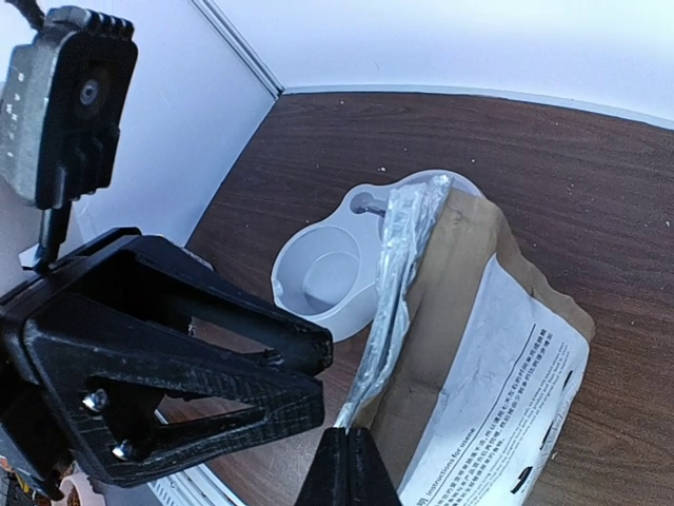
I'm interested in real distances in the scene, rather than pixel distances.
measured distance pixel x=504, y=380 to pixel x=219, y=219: 0.63 m
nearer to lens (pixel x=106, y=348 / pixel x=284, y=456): pixel x=106, y=348
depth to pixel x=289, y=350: 0.11 m
